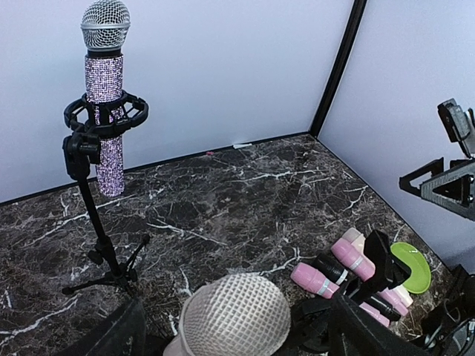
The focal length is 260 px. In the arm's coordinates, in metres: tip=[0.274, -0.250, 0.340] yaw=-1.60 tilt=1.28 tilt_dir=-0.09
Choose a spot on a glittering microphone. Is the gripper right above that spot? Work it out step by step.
Glittering microphone: at (236, 315)
Spot straight below the gripper: (237, 314)
Offset right in the picture ≈ -0.001 m
Offset up in the picture ≈ 0.000 m
Picture right, in the arm's axes = (cos(yaw), sin(yaw)) = (cos(-1.60), sin(-1.60)) = (-0.029, -1.000)
Picture up, in the arm's axes = (-sin(yaw), cos(yaw)) = (1.000, -0.029)
Move = offset right × picture right + offset up × picture up = -0.001 × (-0.029, -1.000) + 0.000 × (1.000, -0.029) = (0.000, 0.001) m
Goal = tip + move = (0.274, -0.250) + (0.000, 0.001) = (0.274, -0.249) m
Length of the move = √(0.000² + 0.001²) = 0.001 m
Lined up (within 0.02 m)? 0.001 < 0.02, so yes
